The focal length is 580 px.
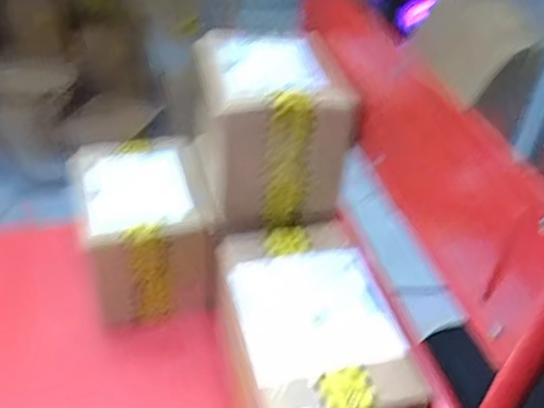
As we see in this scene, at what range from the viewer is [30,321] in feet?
2.80

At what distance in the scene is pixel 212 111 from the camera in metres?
0.82

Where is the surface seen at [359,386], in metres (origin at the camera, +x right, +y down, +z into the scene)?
(0.080, 0.167, 0.530)

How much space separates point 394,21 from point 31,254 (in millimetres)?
1165

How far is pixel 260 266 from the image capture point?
64.6 centimetres

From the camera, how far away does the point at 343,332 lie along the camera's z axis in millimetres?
583

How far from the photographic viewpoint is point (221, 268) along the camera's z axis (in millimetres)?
686

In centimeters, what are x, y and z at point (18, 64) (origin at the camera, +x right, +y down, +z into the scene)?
(-62.4, -34.2, 141.9)

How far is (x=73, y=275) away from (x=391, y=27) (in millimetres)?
1111

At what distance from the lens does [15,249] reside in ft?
2.76

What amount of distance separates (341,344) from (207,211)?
9.56 inches

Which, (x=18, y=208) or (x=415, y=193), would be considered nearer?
(x=415, y=193)

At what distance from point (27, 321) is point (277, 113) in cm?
50.9

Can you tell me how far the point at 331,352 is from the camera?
562 millimetres

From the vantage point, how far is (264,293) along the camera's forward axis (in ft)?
2.02

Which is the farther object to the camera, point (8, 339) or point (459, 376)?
point (8, 339)

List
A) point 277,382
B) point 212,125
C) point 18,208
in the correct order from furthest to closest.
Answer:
point 18,208
point 212,125
point 277,382

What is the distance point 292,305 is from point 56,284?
16.79 inches

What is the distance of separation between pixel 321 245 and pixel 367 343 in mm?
143

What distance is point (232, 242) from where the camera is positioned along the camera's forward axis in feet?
2.24

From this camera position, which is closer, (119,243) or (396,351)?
(396,351)

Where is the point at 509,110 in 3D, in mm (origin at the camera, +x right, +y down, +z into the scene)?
(506, -200, 1229)

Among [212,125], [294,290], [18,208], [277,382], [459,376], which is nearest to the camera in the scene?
[277,382]
